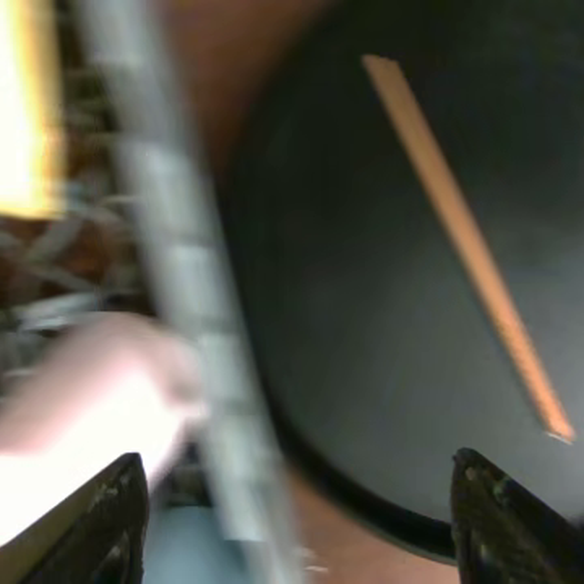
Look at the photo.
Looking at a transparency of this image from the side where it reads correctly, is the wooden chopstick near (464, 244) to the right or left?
right

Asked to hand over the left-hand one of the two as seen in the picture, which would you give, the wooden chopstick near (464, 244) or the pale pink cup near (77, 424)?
the pale pink cup

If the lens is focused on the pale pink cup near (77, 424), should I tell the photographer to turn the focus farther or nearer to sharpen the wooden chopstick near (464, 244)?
farther

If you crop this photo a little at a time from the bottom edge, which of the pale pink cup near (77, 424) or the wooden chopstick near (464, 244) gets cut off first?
the pale pink cup

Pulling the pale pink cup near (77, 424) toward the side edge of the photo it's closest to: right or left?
left

